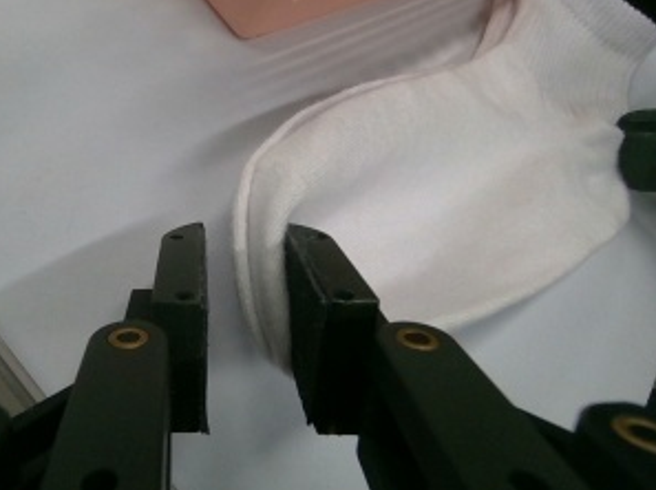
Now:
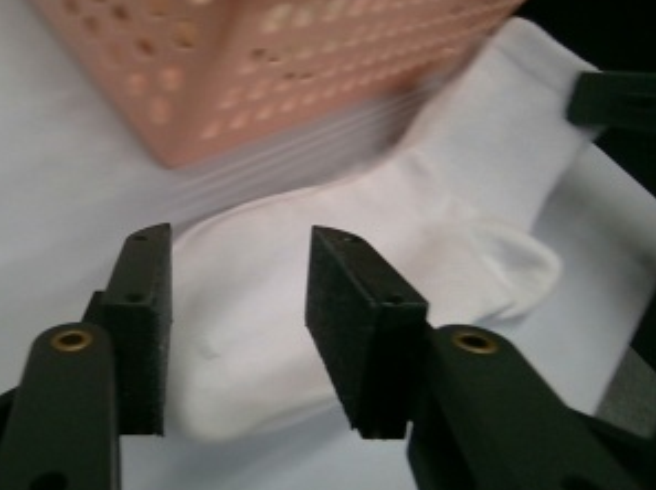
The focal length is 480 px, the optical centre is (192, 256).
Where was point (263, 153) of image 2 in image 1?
[341, 32]
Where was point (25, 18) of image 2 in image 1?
out of view
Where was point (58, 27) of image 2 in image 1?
out of view
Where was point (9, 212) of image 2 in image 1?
[70, 78]
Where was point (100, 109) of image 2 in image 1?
out of view
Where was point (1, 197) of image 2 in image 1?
[57, 59]
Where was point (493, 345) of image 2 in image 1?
on the gripper
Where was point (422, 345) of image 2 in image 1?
on the gripper
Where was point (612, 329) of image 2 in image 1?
out of view
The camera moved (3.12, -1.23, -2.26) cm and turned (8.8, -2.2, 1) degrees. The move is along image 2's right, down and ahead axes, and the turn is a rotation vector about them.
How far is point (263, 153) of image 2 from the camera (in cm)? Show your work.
In image 1: (341, 32)
Lens distortion: small
With the camera's turn undone = (341, 32) rotated by (-8.8, 2.2, -1) degrees = (349, 112)
Disparity in x = 349 - 263 = 86 px
Pixels from centre = 349 - 192 = 157 px
Depth = (focal length * move right - pixels from centre * move ahead) / disparity = (480 * 3.12 - 157 * (-2.26)) / 86 = (1497.6 - (-354.82)) / 86 = 1852.42 / 86 = 21.5 cm
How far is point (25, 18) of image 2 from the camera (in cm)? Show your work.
In image 1: out of view, so can't triangulate
Depth by eye ≈ 20.7 cm
